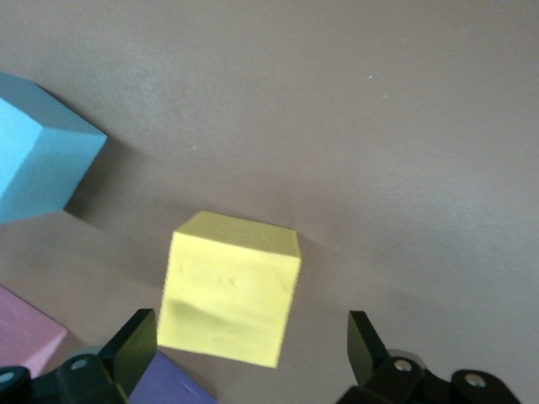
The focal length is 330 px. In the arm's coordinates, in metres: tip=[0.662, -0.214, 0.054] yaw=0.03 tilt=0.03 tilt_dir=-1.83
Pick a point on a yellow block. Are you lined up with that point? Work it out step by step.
Yellow block: at (232, 273)
Spot straight below the gripper: (251, 328)
Gap right in the picture: about -0.008 m
Gap up in the picture: about 0.029 m
Picture right, in the arm's axes = (cos(yaw), sin(yaw)) = (cos(0.03), sin(0.03)) = (1.000, 0.030)
Picture up, in the arm's axes = (-sin(yaw), cos(yaw)) = (-0.030, 1.000)
Move = gap right * picture right + gap up * picture up = -0.008 * (1.000, 0.030) + 0.029 * (-0.030, 1.000) = (-0.009, 0.029) m
Goal = tip + move = (0.662, -0.214) + (-0.009, 0.029) = (0.653, -0.185) m
Length of the move = sqrt((-0.009)^2 + 0.029^2) = 0.030 m
Lined up (within 0.02 m)? 0.030 >= 0.02, so no
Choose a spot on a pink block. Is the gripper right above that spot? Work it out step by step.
Pink block: at (30, 336)
Spot straight below the gripper: (251, 328)
Gap right in the picture: about -0.145 m
Gap up in the picture: about -0.025 m
Picture right, in the arm's axes = (cos(yaw), sin(yaw)) = (cos(0.03), sin(0.03)) = (1.000, 0.030)
Picture up, in the arm's axes = (-sin(yaw), cos(yaw)) = (-0.030, 1.000)
Move = gap right * picture right + gap up * picture up = -0.145 * (1.000, 0.030) + (-0.025) * (-0.030, 1.000) = (-0.144, -0.029) m
Goal = tip + move = (0.662, -0.214) + (-0.144, -0.029) = (0.518, -0.243) m
Length of the move = sqrt((-0.144)^2 + (-0.029)^2) = 0.147 m
Lined up (within 0.02 m)? 0.147 >= 0.02, so no
